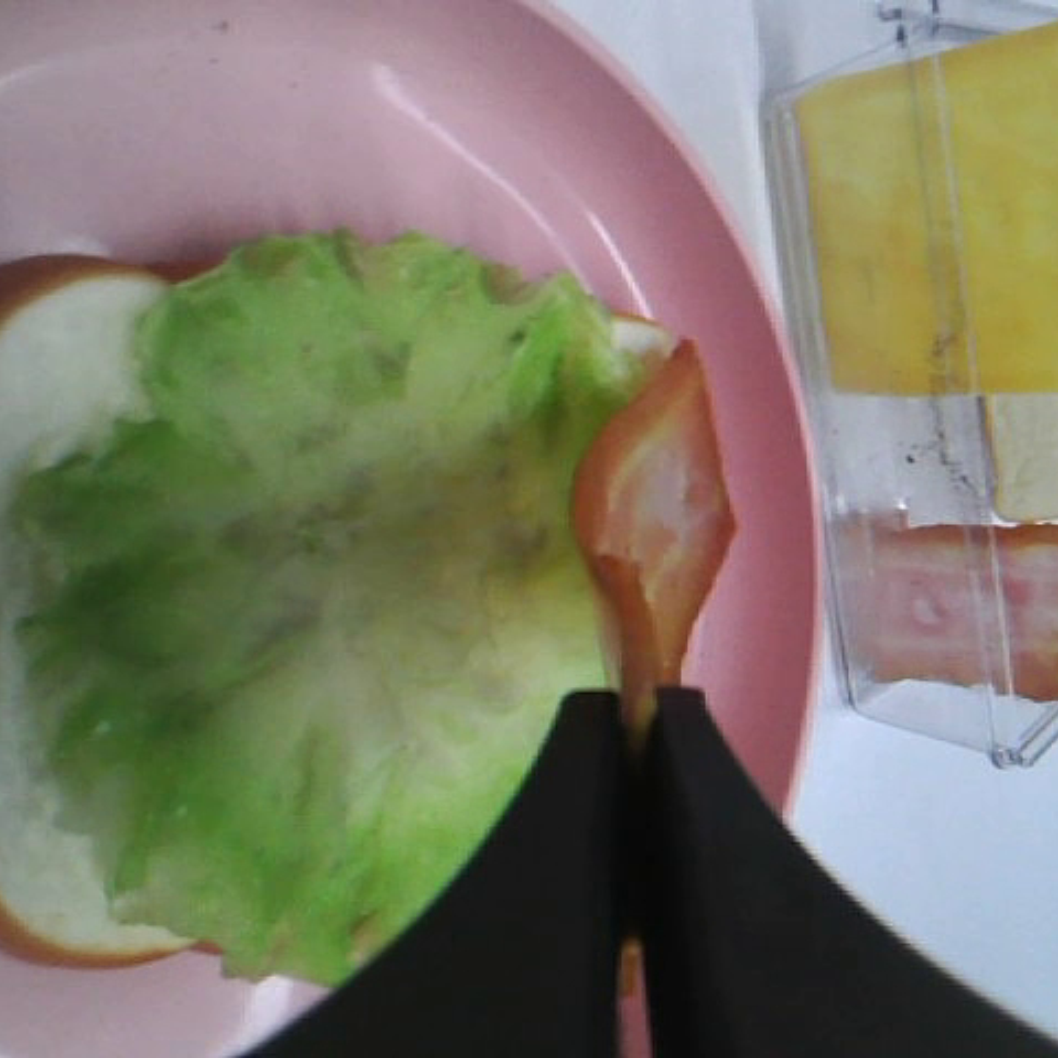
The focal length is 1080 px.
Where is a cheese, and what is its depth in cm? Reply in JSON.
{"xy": [1003, 285], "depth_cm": 25.1}
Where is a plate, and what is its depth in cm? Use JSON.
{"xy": [155, 131], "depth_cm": 16.1}
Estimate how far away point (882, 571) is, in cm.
29.5
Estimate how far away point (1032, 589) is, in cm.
26.3
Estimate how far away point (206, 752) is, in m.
0.142
